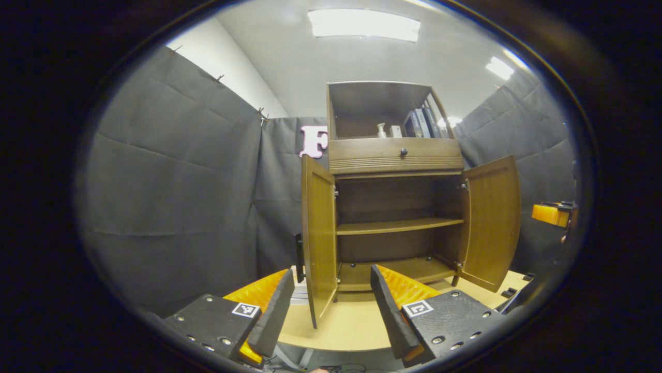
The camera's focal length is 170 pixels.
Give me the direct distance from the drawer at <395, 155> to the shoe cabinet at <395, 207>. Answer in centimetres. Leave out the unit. 46.9
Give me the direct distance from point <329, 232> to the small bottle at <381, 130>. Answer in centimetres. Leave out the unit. 77.5
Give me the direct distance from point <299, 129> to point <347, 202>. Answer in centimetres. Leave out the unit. 91.7
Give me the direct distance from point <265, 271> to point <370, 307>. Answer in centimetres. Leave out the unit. 84.4
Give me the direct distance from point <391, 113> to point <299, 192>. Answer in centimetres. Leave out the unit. 96.0
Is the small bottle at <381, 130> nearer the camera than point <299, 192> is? yes
